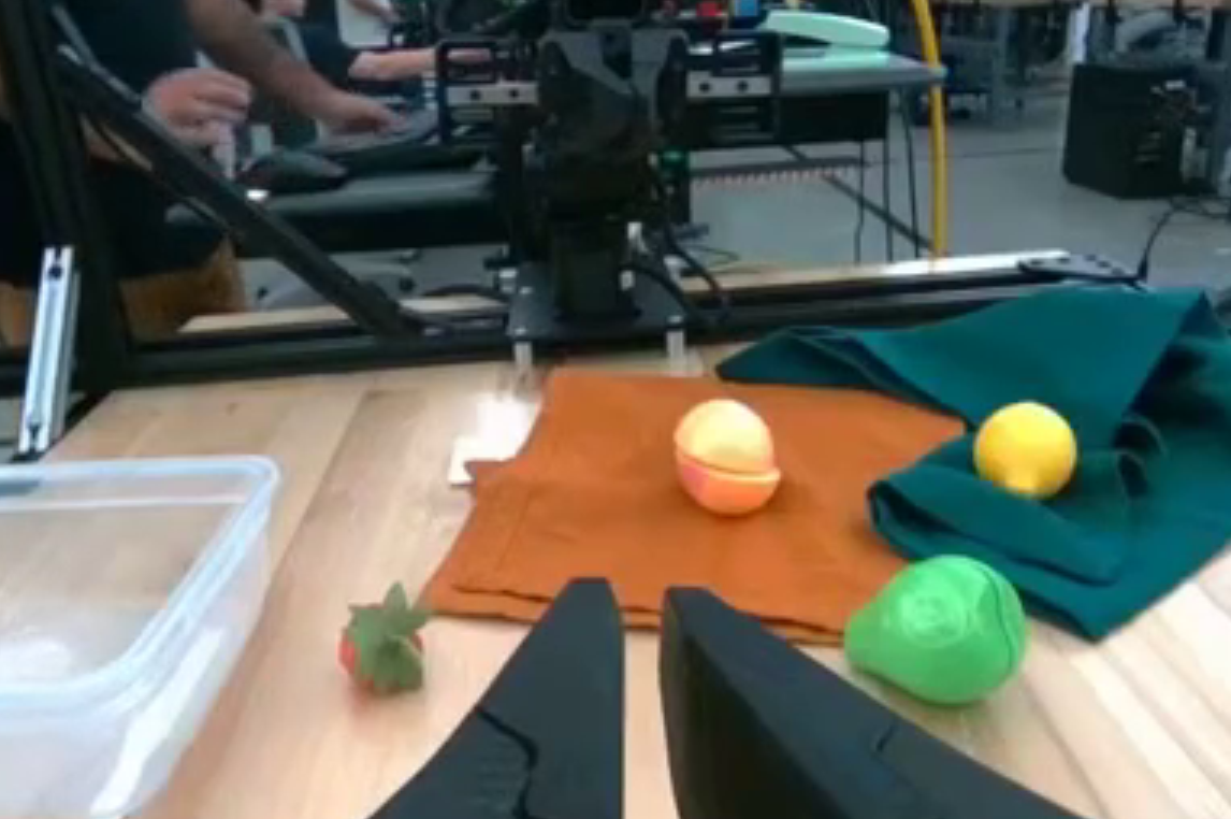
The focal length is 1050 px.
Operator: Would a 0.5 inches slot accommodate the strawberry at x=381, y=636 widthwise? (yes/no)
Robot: No
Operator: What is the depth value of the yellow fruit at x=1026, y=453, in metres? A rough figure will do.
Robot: 0.48 metres
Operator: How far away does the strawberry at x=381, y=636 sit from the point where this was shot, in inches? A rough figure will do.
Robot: 16 inches
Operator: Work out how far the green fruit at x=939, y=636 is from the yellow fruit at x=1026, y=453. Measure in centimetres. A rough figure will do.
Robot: 17 centimetres
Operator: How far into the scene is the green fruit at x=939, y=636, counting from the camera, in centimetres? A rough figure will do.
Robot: 35 centimetres
